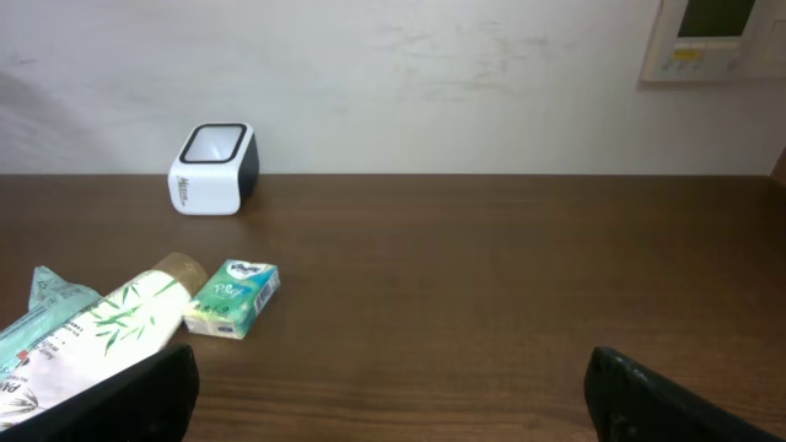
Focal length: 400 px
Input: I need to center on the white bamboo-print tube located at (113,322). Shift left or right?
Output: left
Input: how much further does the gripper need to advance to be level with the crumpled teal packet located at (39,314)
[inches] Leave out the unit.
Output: 6
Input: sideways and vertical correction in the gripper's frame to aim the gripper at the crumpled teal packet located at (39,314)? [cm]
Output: left 25, down 11
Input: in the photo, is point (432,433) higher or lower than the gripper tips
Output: lower
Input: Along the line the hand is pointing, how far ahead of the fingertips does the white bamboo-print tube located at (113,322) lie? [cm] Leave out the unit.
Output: 16
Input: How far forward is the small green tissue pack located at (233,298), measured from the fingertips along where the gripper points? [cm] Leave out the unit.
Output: 20
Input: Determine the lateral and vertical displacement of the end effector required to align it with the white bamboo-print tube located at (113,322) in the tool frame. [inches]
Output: left 8, down 5
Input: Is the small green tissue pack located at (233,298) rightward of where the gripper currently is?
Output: nope
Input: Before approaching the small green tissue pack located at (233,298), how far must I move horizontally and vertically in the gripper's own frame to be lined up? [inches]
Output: left 5, down 5
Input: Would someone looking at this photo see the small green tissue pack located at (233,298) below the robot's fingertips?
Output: nope
